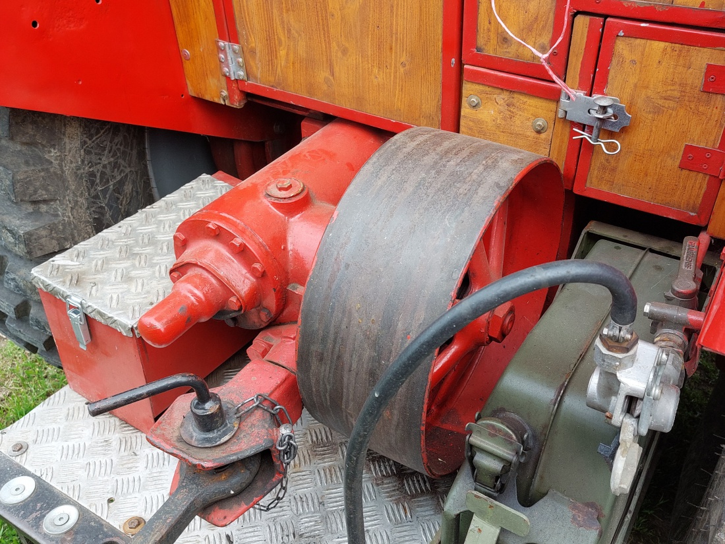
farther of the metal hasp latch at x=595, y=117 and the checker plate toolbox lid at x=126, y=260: The checker plate toolbox lid
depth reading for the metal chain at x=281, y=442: 4ft
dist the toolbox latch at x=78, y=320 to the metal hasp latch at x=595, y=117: 3ft
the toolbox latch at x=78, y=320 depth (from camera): 5ft
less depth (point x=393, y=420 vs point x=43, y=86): Point x=393, y=420
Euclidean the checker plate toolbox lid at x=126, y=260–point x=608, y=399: 3ft
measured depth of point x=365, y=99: 5ft
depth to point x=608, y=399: 3ft
